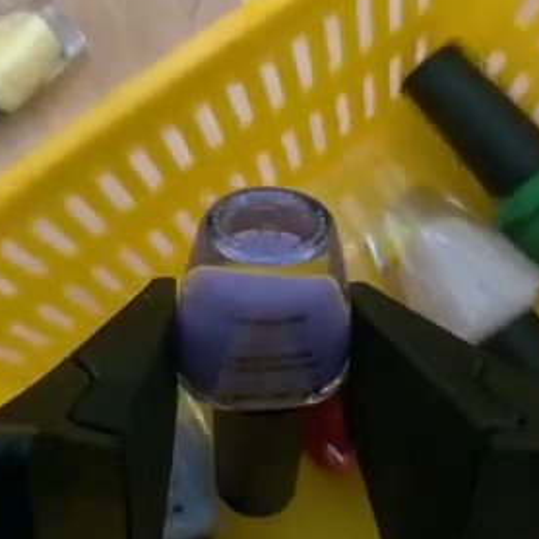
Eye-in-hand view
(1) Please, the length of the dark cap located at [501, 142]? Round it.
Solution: roughly 3 centimetres
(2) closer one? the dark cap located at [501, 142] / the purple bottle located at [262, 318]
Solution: the purple bottle
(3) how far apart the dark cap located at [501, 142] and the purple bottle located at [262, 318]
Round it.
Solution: roughly 7 centimetres
